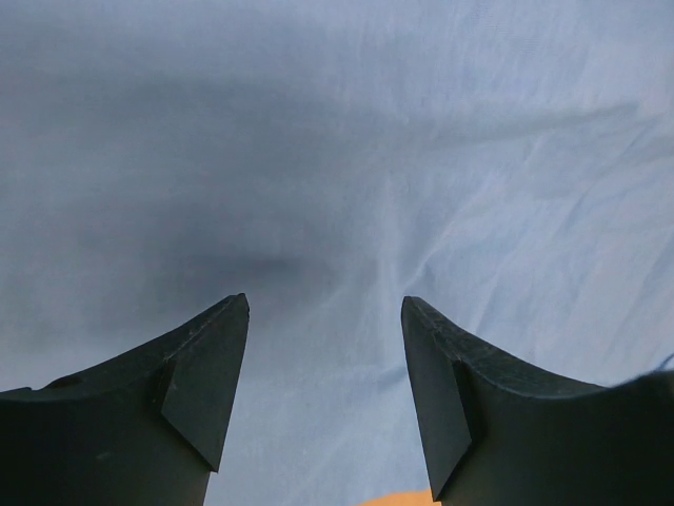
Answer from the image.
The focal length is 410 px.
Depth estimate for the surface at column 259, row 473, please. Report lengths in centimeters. 21.1
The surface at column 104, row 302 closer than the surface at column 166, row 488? no
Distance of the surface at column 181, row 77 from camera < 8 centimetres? no
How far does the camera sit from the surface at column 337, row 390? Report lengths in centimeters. 20.9
